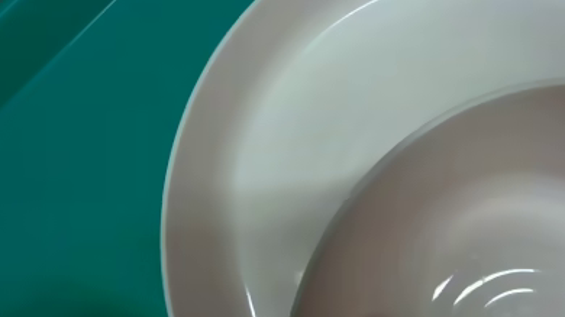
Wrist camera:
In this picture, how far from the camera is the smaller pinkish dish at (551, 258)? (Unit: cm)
12.4 cm
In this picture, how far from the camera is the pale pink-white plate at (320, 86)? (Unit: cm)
14.8 cm
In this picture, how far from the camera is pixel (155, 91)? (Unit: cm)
16.2 cm
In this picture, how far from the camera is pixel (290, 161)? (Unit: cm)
14.4 cm
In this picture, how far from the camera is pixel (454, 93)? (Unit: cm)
14.4 cm
